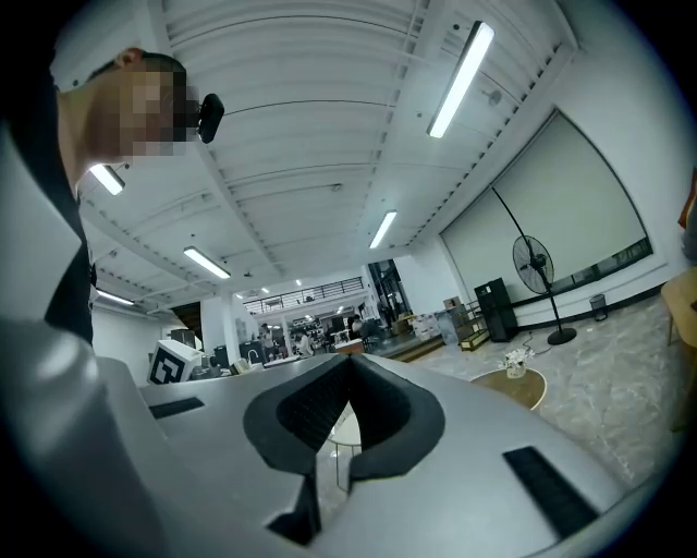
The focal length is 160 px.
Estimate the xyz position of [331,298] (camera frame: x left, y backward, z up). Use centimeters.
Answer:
(64.6, -585.7, -84.6)

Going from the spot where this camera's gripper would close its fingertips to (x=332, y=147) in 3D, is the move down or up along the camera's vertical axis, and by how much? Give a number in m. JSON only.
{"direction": "up", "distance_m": 1.466}

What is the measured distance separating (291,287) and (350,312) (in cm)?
232.4

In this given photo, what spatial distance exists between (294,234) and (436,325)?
423.1cm

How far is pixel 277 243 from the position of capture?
9.861 ft

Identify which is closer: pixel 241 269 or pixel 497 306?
pixel 497 306

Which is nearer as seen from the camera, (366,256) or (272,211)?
(272,211)

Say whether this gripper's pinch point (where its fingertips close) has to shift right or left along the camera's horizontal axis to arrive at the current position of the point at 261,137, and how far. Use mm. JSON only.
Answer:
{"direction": "left", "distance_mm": 843}

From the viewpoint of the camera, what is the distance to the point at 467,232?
10.353 ft

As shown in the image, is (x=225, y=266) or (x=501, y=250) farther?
(x=225, y=266)

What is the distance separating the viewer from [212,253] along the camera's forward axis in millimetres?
2553

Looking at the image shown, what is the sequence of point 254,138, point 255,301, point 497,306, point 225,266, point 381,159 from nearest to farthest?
point 254,138 → point 381,159 → point 497,306 → point 225,266 → point 255,301

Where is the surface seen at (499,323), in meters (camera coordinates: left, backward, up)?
(-2.571, -2.181, -0.834)

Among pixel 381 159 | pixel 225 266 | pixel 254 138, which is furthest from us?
pixel 225 266

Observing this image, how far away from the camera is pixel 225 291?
376.7 cm

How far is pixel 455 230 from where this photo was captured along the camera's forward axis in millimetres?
3467

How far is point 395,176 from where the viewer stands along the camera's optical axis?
87.36 inches

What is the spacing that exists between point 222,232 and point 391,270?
521.5 centimetres

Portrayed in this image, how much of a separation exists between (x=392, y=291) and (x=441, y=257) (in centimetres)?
255.6

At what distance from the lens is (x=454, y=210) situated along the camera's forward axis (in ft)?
10.12

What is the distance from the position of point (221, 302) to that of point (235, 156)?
3.78m

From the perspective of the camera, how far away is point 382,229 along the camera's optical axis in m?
2.95

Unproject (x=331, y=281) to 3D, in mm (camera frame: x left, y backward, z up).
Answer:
(648, -5899, -257)

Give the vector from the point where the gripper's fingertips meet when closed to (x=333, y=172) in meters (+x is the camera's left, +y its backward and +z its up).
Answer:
(0.194, -1.794, 1.356)

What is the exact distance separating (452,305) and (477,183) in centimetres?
281.1

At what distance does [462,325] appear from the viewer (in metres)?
2.90

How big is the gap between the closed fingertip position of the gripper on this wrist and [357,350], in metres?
3.89
